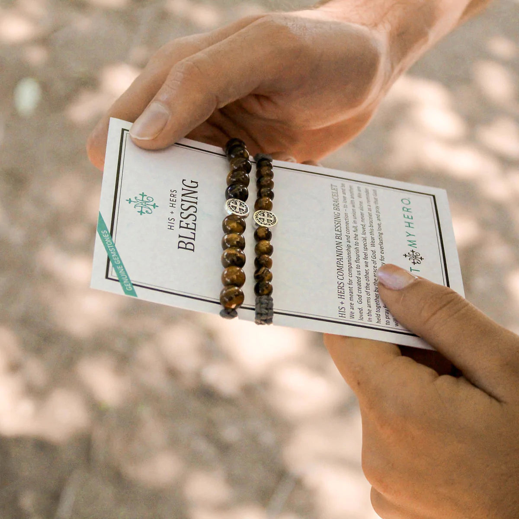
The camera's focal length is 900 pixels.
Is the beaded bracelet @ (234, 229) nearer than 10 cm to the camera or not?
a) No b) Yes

a

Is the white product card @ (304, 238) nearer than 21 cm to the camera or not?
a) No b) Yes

a

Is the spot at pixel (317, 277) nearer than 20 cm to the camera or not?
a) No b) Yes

a

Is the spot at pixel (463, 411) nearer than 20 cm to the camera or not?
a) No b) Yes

a

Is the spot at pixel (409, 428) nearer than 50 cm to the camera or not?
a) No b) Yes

b

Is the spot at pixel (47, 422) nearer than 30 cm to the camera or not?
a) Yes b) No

b

